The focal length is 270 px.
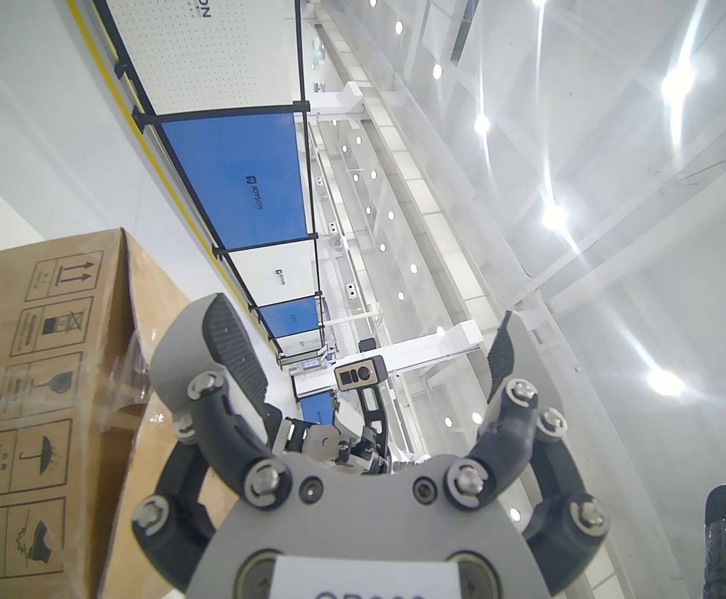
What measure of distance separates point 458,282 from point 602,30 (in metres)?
6.530

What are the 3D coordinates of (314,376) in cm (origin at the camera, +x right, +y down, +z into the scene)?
(-156.0, 215.7, 752.8)

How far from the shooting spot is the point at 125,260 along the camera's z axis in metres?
0.196

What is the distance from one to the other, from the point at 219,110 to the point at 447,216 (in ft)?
27.801

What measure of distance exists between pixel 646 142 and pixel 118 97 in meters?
8.036

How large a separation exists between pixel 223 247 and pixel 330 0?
16.326 meters

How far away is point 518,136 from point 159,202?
852.4 cm

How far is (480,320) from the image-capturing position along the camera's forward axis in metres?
7.985

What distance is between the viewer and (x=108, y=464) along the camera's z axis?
14.3 cm

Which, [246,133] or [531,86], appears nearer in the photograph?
[246,133]

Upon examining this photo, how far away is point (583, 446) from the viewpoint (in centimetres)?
728.1

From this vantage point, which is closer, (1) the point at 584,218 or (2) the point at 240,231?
(2) the point at 240,231

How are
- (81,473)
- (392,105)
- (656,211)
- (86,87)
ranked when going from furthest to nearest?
(392,105)
(656,211)
(86,87)
(81,473)

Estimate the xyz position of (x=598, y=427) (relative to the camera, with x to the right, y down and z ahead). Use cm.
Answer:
(609.5, 347.4, 690.8)

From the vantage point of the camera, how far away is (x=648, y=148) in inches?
191.80

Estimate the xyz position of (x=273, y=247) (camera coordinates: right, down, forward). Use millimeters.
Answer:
(-1164, -628, 3235)

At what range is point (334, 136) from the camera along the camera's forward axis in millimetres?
11993

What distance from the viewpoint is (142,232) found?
5.274 ft

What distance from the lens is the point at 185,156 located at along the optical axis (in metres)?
2.050

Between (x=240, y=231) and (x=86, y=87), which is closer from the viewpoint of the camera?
(x=86, y=87)

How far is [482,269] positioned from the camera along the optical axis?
861.4cm

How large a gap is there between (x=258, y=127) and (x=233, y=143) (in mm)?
238

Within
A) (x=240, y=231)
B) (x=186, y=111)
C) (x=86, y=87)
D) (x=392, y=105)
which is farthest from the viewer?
(x=392, y=105)
